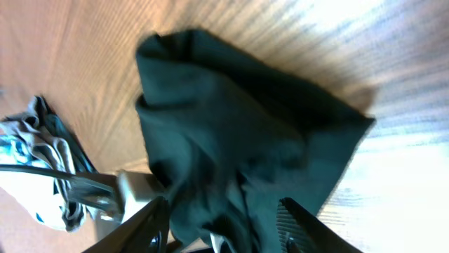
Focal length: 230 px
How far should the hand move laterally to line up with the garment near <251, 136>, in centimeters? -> right: 2.2
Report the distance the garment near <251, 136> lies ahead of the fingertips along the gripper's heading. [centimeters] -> 8.4
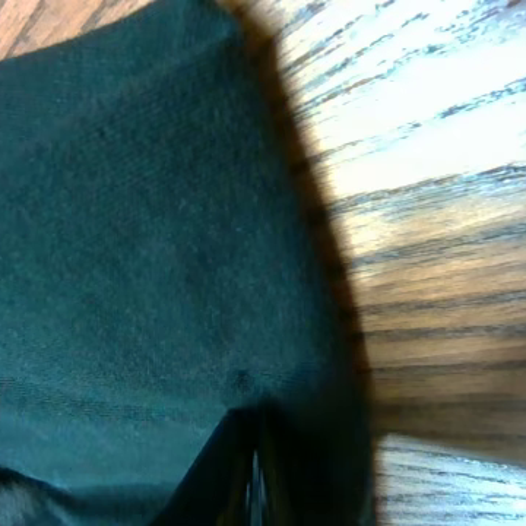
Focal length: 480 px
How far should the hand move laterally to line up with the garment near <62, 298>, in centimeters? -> left: 4.2
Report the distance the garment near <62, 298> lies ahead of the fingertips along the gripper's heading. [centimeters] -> 1.9
